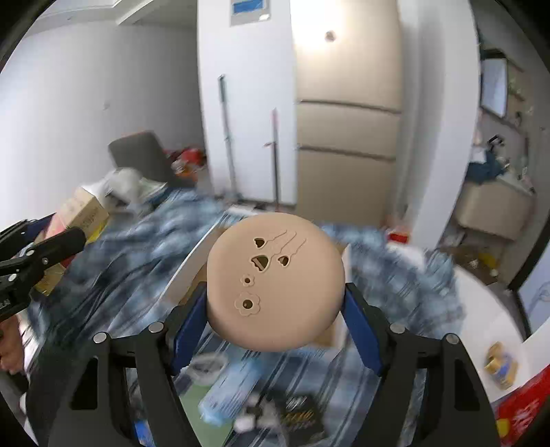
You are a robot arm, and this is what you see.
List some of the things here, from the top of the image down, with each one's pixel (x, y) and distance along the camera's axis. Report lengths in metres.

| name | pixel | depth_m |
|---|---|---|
| gray chair | [142, 152] | 0.883 |
| red plastic package | [194, 156] | 2.740 |
| white cable | [204, 369] | 0.207 |

